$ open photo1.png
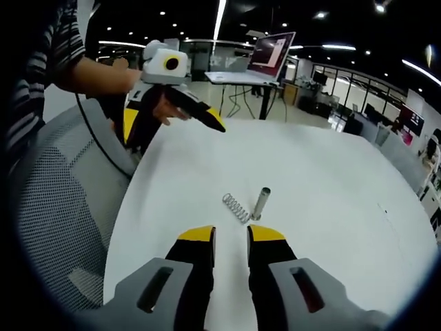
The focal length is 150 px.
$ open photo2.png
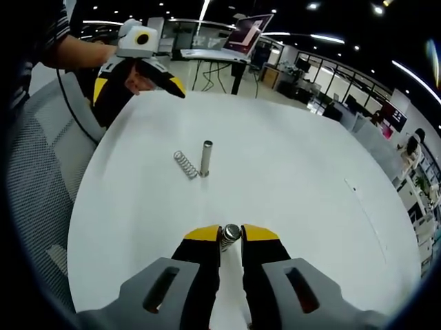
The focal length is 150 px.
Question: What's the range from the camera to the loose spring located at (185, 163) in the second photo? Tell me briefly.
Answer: About 220 mm.

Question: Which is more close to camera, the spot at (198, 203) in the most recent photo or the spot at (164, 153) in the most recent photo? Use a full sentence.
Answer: The spot at (198, 203) in the most recent photo is in front.

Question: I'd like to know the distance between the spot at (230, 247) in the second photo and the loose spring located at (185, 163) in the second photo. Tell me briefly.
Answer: About 138 mm apart.

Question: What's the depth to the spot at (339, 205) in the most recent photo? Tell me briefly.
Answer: That's 228 mm.

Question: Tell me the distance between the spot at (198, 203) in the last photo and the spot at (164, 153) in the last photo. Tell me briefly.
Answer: Looks like 109 mm.

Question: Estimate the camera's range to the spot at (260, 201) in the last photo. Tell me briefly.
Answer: Approximately 204 mm.

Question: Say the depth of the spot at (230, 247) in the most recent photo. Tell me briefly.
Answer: The depth is 146 mm.

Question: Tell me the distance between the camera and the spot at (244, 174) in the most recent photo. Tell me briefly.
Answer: 238 mm.

